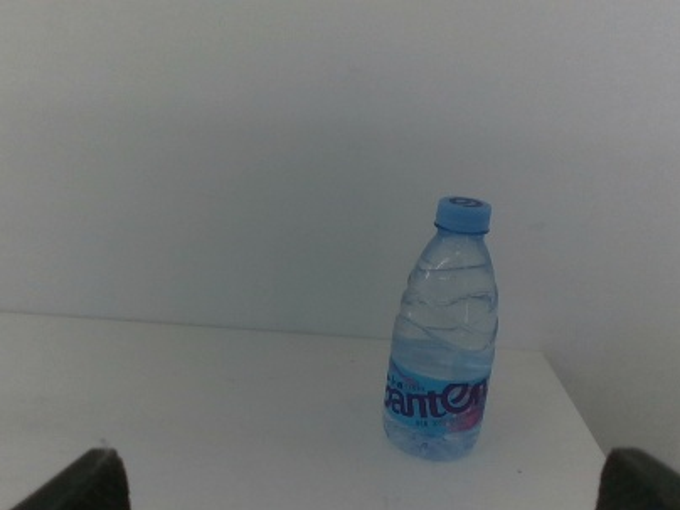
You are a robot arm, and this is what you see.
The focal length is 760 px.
<question>Grasp planning: width of the bottle at [448, 317] (m)?</question>
<answer>0.061 metres</answer>
